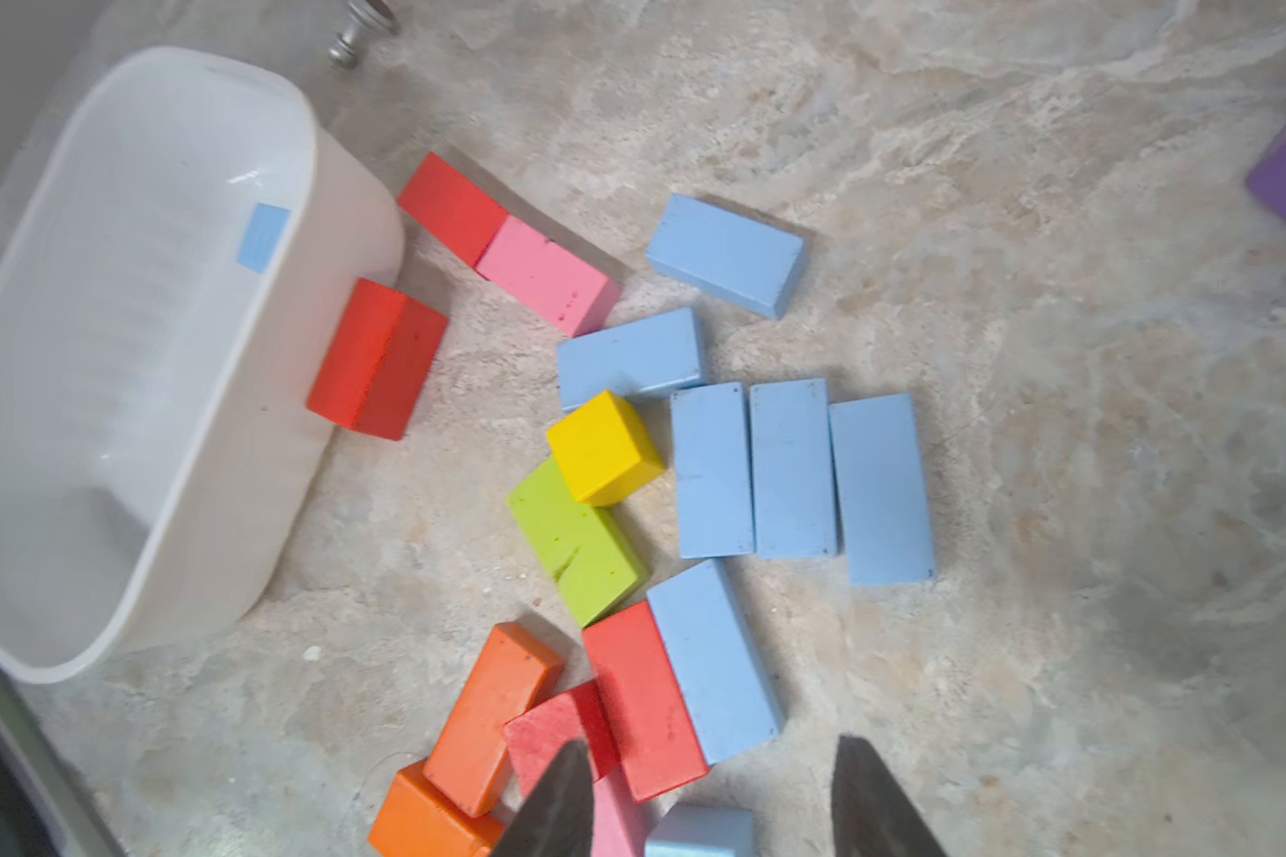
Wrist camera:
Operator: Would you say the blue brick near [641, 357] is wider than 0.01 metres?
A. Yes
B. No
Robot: A
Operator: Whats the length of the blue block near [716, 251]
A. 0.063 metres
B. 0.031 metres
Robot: A
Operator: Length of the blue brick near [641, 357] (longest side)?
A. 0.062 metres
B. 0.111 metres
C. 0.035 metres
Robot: A
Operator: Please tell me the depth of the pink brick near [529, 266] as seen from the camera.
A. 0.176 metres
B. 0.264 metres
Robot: B
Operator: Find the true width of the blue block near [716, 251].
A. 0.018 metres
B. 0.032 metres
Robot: B
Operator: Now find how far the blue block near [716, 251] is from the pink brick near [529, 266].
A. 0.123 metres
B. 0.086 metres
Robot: B
